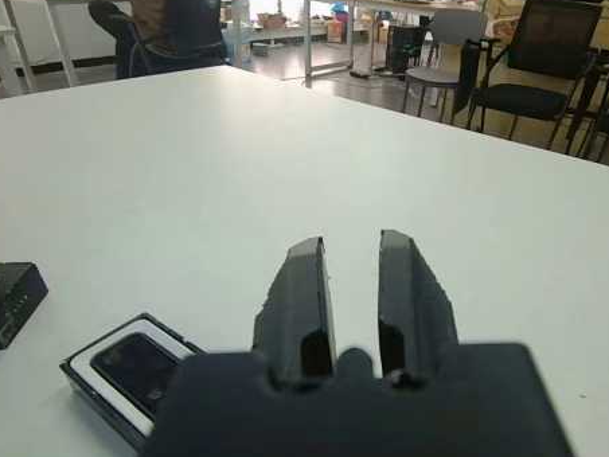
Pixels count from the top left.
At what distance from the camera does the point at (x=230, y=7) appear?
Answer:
about 358.8 cm
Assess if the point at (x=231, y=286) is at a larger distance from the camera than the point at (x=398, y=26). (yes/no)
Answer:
no
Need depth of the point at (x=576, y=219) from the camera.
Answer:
about 38.4 cm
